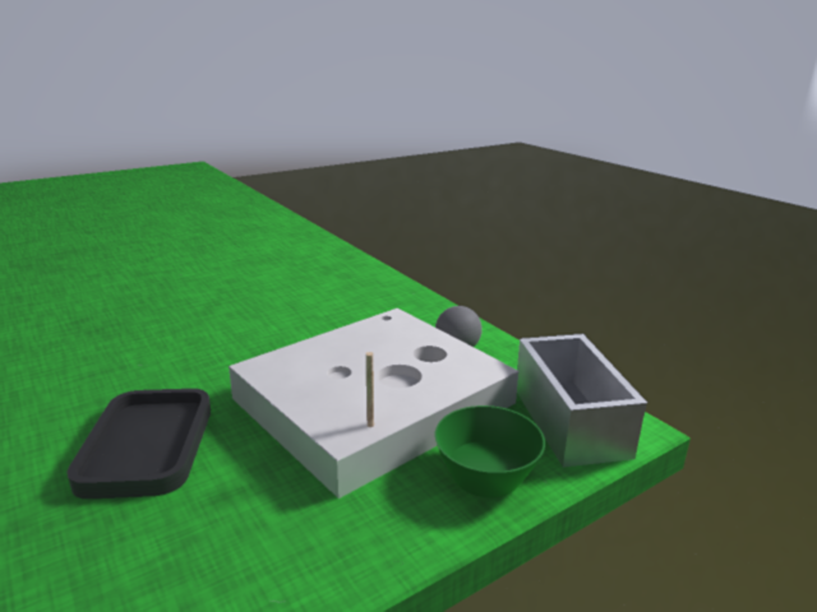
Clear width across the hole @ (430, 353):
2.6 cm
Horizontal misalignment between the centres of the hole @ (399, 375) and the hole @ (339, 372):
4.3 cm
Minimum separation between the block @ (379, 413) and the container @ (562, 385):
0.6 cm
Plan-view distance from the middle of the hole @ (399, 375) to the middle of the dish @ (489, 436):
9.0 cm
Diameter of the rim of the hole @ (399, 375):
3.2 cm
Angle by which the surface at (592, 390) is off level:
90 degrees
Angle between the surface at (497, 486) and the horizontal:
66 degrees
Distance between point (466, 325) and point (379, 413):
13.9 cm
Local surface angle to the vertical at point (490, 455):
90 degrees
